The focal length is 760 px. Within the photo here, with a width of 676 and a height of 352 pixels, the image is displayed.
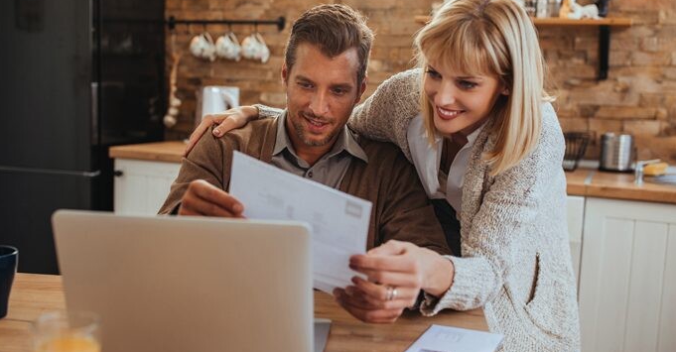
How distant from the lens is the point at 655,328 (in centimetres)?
263

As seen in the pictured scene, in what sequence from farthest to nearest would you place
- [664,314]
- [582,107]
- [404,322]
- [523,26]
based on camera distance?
[582,107], [664,314], [523,26], [404,322]

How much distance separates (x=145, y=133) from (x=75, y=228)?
8.87 ft

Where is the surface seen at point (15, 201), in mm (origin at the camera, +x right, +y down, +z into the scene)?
(-1446, 116, 3397)

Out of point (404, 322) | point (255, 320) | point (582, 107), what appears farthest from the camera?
point (582, 107)

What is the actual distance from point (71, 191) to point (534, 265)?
2.27 metres

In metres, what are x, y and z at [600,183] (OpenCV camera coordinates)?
(0.92, 0.03, 2.65)

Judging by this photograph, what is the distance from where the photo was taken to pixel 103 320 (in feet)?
3.48

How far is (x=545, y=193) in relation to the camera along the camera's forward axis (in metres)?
1.61

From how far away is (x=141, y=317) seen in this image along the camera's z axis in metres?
1.04

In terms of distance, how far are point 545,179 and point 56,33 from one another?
2.43 m

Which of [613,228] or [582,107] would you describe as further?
[582,107]

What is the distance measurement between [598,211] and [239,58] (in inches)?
73.9

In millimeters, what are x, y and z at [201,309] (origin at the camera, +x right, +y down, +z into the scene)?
(-185, 181, 1021)

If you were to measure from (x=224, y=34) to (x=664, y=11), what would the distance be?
2000mm

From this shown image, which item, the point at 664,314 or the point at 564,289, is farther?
the point at 664,314

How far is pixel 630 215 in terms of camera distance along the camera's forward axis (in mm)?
2609

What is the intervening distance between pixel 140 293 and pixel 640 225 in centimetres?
205

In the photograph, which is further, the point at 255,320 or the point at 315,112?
the point at 315,112

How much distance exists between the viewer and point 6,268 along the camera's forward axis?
4.13 feet

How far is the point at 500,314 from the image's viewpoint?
5.03 ft

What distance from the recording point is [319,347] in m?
1.16

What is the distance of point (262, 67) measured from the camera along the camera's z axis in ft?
12.1
